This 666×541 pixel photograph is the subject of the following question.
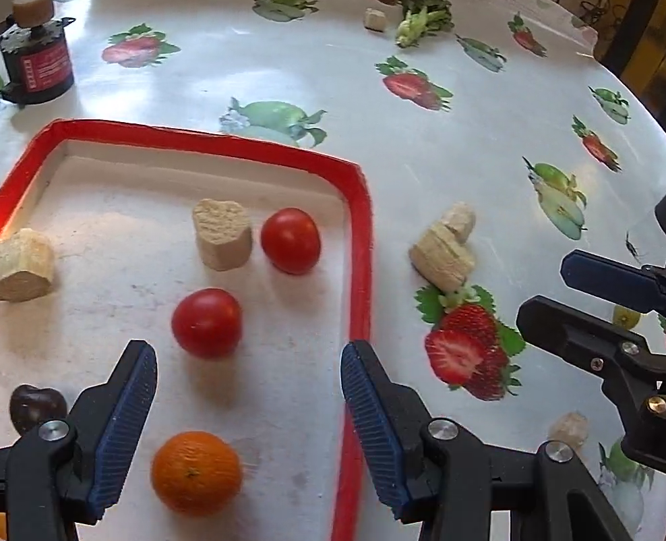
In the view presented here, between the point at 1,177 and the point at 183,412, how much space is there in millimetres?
205

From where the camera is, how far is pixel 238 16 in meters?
0.386

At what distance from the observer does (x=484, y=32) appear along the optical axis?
52.7 cm

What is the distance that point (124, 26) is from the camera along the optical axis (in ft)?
1.107

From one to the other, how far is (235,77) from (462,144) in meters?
0.203

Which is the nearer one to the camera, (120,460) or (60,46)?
(120,460)

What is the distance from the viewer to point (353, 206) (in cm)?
24.7

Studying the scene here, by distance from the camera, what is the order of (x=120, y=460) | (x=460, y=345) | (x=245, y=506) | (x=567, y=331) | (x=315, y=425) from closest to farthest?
(x=120, y=460)
(x=567, y=331)
(x=245, y=506)
(x=315, y=425)
(x=460, y=345)

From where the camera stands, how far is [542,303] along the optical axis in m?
0.139

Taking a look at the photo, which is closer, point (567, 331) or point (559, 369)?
point (567, 331)

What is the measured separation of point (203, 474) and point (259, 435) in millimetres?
44

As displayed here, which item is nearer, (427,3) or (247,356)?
(247,356)

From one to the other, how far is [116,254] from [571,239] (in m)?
0.341

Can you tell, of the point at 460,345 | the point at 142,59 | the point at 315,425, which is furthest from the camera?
the point at 142,59

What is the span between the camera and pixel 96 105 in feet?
0.874

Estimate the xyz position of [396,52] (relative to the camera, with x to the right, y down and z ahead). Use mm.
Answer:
(80, -235, 410)

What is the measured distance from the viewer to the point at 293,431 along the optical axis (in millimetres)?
182

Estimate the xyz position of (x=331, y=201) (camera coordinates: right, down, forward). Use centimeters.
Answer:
(-0.1, -4.3, 25.9)

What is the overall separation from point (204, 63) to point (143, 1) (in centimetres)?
17.6

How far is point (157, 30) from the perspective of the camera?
34.2cm

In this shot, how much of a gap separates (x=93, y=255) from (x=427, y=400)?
0.643 feet

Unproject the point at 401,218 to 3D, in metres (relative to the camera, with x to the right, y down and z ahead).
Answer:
(0.046, -0.034, 0.271)

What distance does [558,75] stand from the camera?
0.523 meters
